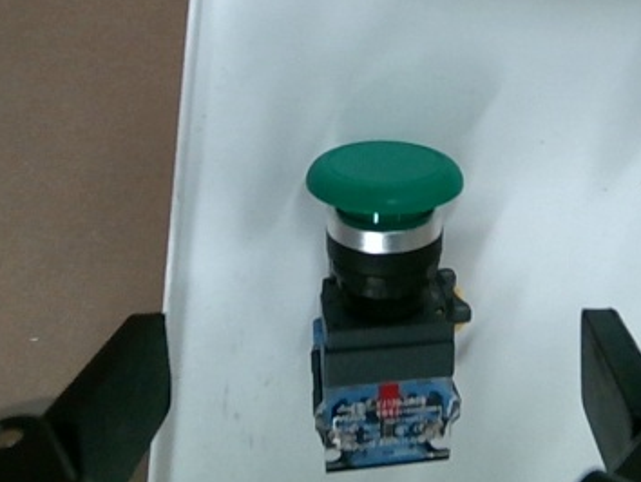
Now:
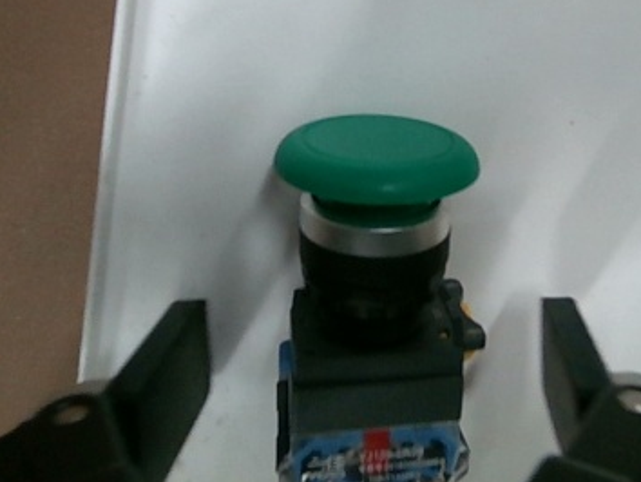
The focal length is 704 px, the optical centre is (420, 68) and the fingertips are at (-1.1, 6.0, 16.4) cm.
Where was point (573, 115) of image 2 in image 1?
[542, 136]
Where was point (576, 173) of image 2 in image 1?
[546, 181]
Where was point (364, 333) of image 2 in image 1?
[377, 310]
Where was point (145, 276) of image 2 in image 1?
[210, 269]
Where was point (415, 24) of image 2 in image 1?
[414, 68]
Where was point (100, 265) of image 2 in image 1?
[173, 261]
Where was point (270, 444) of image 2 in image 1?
[308, 397]
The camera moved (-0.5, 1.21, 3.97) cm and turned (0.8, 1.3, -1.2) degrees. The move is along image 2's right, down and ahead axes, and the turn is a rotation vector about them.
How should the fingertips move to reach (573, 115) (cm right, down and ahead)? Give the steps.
Match in image 1: (542, 136)
Lens distortion: small
With the camera's turn undone = (542, 136) rotated by (-0.8, -1.3, 1.2) degrees = (524, 148)
Disparity in x = 524 − 573 = -49 px
Pixels from centre = 524 − 420 = 104 px
Depth = (focal length × move right − pixels from centre × move ahead) / disparity = (704 × (-0.5) − 104 × 3.97) / (-49) = (-352 − 412.88) / (-49) = -764.88 / (-49) = 15.6 cm
Right of the camera = (x − centre x) × depth / focal length = (573 − 420) × 15.6 / 704 = 3.4 cm
Down from the camera = (y − centre y) × depth / focal length = (115 − 68) × 15.6 / 704 = 1.0 cm
Offset = (right, down, depth) − fingertips = (3.4, 1.0, 15.6) − (-1.1, 6.0, 16.4) = (4.5, -5.0, -0.8) cm
Between the fingers? no
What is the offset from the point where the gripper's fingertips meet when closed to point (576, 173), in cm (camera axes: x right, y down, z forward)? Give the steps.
Match in image 1: (546, 181)
Lens distortion: small
With the camera's turn undone = (546, 181) rotated by (-0.8, -1.3, 1.2) degrees = (527, 193)
Disparity in x = 527 − 576 = -49 px
Pixels from centre = 527 − 420 = 107 px
Depth = (focal length × move right − pixels from centre × move ahead) / disparity = (704 × (-0.5) − 107 × 3.97) / (-49) = (-352 − 424.79) / (-49) = -776.79 / (-49) = 15.9 cm
Right of the camera = (x − centre x) × depth / focal length = (576 − 420) × 15.9 / 704 = 3.5 cm
Down from the camera = (y − centre y) × depth / focal length = (173 − 68) × 15.9 / 704 = 2.4 cm
Offset = (right, down, depth) − fingertips = (3.5, 2.4, 15.9) − (-1.1, 6.0, 16.4) = (4.6, -3.6, -0.5) cm
Between the fingers? no
